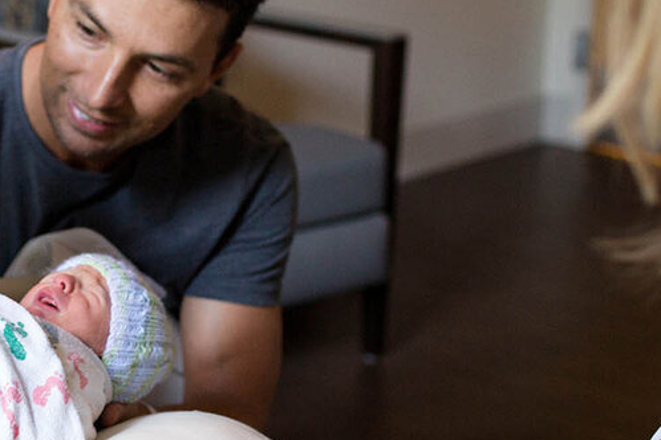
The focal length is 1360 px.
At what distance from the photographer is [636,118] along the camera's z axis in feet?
2.72

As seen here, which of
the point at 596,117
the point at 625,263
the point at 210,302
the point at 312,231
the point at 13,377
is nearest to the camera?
the point at 596,117

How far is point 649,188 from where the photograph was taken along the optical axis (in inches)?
33.3

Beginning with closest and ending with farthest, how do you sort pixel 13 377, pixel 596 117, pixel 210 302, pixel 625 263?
pixel 596 117
pixel 13 377
pixel 210 302
pixel 625 263

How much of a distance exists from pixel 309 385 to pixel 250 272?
1.37 meters

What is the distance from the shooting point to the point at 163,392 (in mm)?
1846

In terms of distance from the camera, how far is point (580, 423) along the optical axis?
3039 millimetres

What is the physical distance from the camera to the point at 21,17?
10.7ft

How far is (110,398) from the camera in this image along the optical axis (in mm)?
1410

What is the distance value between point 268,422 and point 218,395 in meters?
1.20

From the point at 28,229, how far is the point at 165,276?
200mm

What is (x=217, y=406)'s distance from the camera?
179cm

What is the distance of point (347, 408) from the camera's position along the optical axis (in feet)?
10.1

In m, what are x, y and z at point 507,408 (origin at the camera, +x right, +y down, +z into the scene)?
(0.39, 0.42, 3.10)

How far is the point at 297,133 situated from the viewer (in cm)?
337

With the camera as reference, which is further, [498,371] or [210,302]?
[498,371]

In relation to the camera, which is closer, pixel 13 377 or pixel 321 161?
pixel 13 377

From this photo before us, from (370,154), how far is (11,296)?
1837mm

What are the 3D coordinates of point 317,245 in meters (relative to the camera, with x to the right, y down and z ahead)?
(-0.03, 0.06, 3.14)

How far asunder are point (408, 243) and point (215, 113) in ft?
7.77

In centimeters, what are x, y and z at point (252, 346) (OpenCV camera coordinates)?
(-11, 17, 187)

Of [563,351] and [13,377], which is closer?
[13,377]

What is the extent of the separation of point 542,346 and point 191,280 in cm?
175
